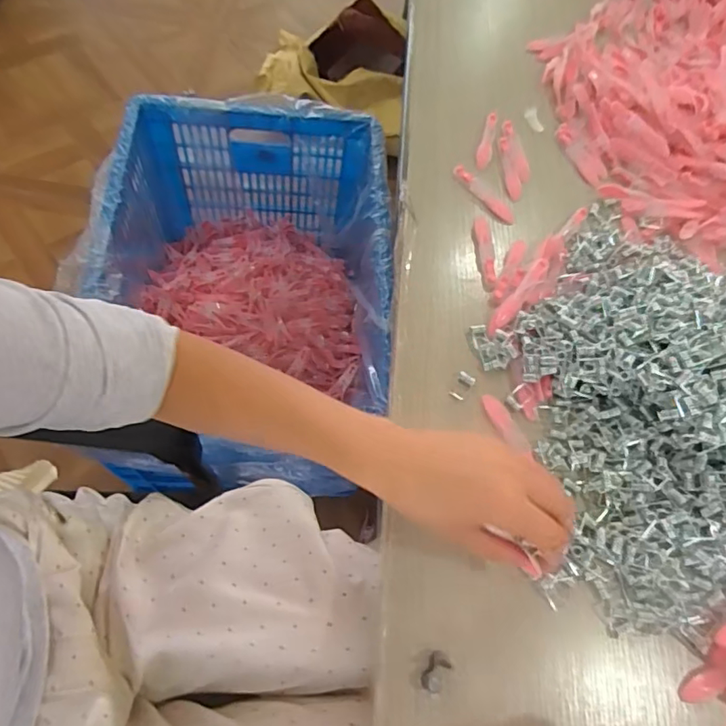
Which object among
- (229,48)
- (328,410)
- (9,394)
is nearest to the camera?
(9,394)

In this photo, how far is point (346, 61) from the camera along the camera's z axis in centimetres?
157.1

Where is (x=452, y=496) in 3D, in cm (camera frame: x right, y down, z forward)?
(5.3, 8.0, 32.0)

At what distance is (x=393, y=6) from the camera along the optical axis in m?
1.996

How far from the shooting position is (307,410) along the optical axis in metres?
0.350

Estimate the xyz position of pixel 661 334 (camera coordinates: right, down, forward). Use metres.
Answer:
(0.234, -0.022, 0.420)

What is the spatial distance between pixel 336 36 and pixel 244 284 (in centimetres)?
89.4

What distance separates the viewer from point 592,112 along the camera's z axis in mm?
600

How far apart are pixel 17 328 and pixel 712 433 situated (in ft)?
1.448

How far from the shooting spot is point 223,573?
1.416 feet

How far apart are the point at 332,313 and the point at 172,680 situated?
73.0 cm

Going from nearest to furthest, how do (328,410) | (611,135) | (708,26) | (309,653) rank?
(328,410) < (309,653) < (611,135) < (708,26)

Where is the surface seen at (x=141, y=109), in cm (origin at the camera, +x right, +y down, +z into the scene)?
(-42.9, -49.1, 103.5)

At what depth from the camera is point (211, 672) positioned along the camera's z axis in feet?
1.432

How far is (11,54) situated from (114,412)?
5.900 ft

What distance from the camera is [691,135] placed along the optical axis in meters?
0.573

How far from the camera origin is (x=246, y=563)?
0.438 metres

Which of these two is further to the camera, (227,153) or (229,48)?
(229,48)

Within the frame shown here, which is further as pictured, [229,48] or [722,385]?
[229,48]

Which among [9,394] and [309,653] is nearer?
[9,394]

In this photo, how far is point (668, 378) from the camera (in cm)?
39.8

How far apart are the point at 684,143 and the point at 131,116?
36.01 inches

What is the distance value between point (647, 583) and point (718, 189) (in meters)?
0.416
